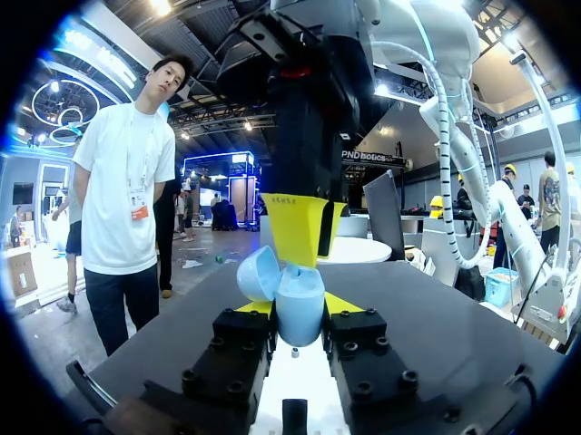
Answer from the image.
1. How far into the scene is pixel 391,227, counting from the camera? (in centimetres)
102 centimetres
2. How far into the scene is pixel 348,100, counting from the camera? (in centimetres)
9 centimetres
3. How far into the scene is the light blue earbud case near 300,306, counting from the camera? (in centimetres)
9 centimetres
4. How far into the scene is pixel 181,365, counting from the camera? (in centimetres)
15 centimetres
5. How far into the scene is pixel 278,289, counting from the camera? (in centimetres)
9 centimetres
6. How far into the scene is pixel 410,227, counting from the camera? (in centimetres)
238 centimetres
